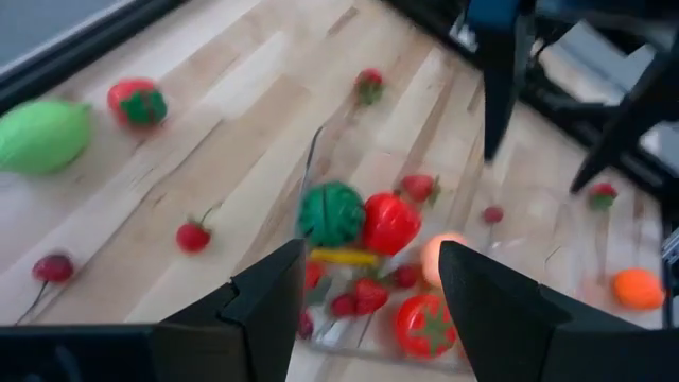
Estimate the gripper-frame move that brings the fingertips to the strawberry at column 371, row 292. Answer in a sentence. Move the gripper 0.6 inches right, 5.1 inches down and 6.2 inches forward.
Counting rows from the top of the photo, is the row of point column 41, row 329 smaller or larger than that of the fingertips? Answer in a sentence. The row number is larger for point column 41, row 329.
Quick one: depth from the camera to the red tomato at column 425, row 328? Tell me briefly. Close to 11.1 inches.
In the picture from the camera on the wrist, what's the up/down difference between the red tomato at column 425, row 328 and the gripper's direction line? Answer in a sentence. Move 5.7 inches down.
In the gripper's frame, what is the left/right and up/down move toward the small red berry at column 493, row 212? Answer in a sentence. Move 6.7 inches right and 4.2 inches down.
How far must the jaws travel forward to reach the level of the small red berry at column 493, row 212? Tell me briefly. Still 11.1 inches.
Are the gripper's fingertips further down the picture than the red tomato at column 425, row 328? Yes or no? No.
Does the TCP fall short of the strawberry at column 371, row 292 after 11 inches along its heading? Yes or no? No.
